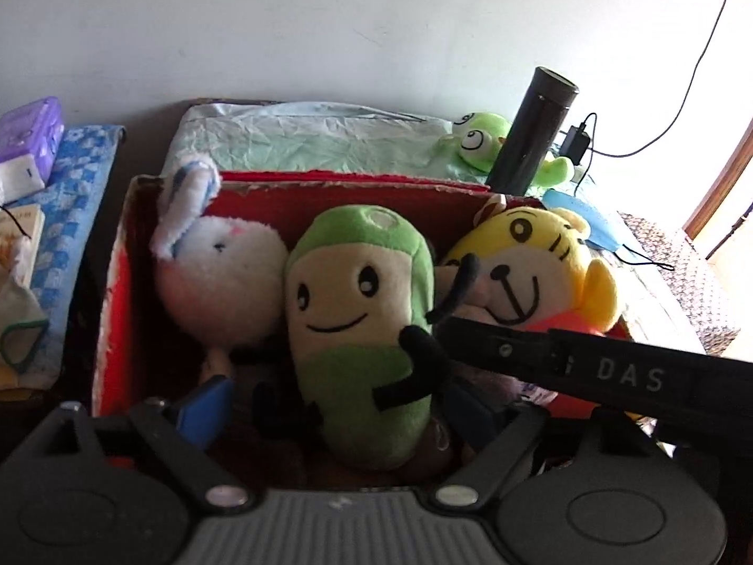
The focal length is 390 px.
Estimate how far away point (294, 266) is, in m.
0.194
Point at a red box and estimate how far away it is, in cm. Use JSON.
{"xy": [121, 263], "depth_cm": 16.2}
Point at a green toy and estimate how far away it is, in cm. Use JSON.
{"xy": [358, 326], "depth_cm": 17.3}
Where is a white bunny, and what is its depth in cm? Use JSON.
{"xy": [221, 284], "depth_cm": 18.7}
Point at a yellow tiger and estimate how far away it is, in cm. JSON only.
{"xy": [527, 273], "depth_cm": 22.4}
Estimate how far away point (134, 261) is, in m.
0.186
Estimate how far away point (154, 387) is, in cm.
21.1
